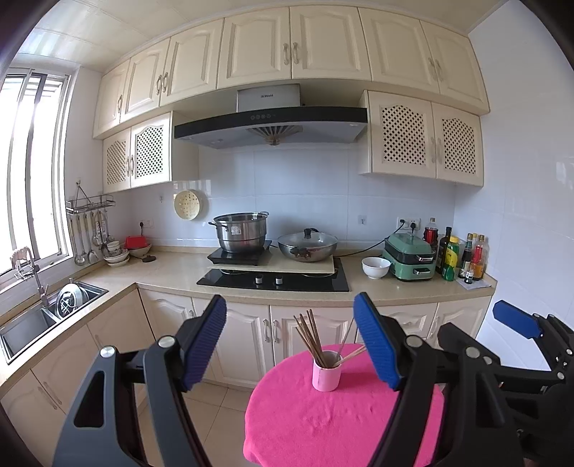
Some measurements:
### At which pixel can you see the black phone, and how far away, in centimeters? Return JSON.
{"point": null, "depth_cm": null}

### Point to the green cooker, then give the depth in centimeters. Return JSON.
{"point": [410, 259], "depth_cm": 97}

### Please tell me the depth of the white bowl at x=375, y=268 as seen from the camera. (Unit: centimeters) No need to be exact. Return JSON.
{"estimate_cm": 102}

### Locate a lidded pan with one point. Return JSON.
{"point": [308, 245]}

